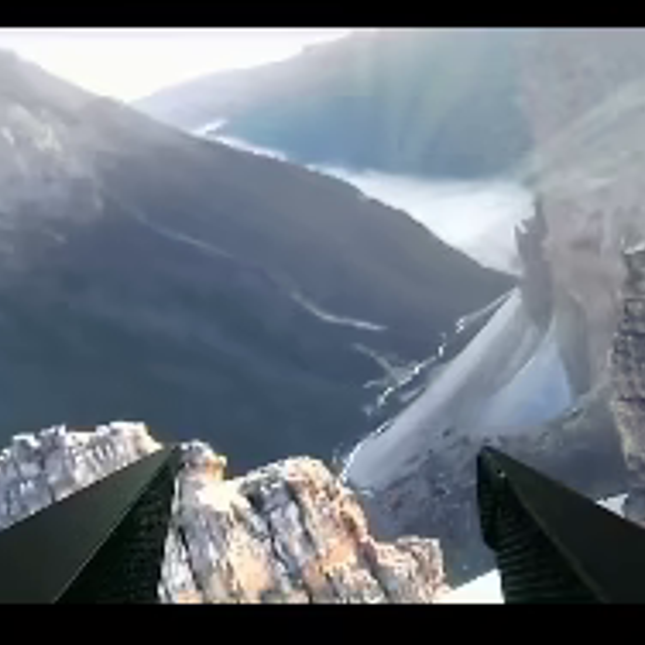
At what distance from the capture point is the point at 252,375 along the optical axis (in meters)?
0.466

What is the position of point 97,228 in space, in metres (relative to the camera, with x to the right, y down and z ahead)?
(-0.128, -0.054, 0.471)

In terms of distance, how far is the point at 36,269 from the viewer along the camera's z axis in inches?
17.60

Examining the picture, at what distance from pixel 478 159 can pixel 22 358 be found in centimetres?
35.5

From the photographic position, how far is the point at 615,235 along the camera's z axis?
61.9 centimetres

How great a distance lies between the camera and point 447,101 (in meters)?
0.623

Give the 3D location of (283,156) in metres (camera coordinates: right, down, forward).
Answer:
(-0.026, -0.110, 0.544)

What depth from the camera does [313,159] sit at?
1.812ft

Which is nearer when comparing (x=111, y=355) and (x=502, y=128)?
(x=111, y=355)

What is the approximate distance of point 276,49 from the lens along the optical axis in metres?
0.581

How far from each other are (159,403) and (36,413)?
63 millimetres

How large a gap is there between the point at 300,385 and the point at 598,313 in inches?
9.33

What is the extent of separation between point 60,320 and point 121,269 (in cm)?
4.8

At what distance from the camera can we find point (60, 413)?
1.371 ft

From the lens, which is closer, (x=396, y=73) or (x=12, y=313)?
(x=12, y=313)

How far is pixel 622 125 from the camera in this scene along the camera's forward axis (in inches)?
26.01

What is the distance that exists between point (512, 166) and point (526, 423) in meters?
0.207

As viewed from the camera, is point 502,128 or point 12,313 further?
point 502,128

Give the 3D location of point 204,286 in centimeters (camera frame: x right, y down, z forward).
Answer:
(-6.9, -2.1, 48.0)

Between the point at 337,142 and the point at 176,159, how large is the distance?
0.385 feet

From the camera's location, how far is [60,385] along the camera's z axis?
1.390 feet
